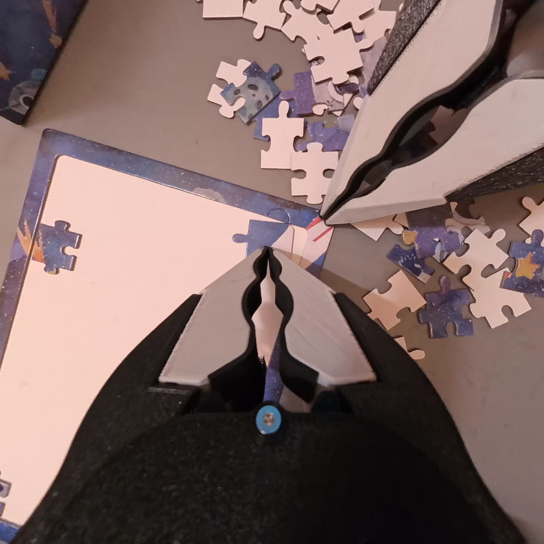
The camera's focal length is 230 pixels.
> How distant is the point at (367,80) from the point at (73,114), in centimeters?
Best guess: 20.4 centimetres.
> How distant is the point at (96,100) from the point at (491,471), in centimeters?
Best guess: 36.9 centimetres.
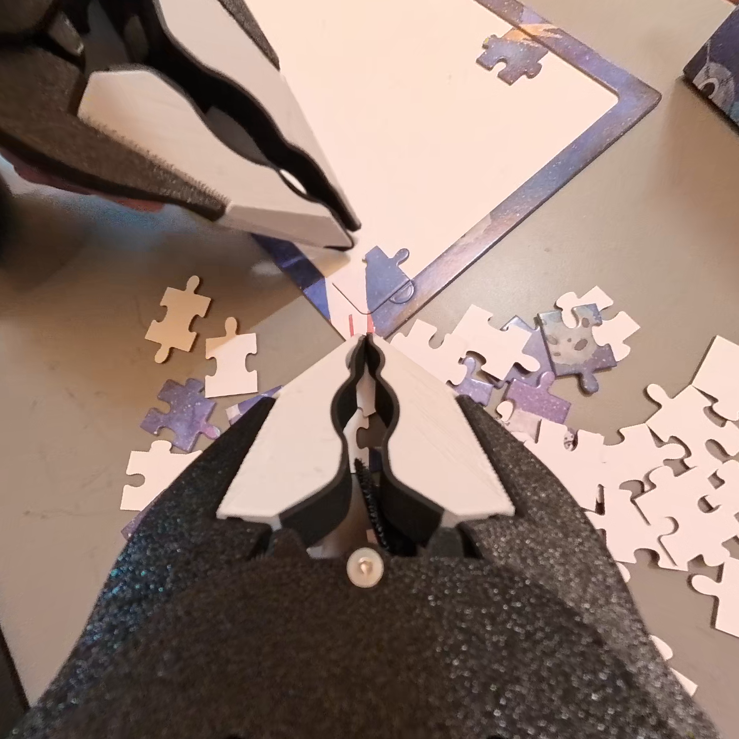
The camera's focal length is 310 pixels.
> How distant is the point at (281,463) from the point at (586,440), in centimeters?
Best guess: 13.1 centimetres.
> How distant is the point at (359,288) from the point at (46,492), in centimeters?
Best guess: 18.9 centimetres.
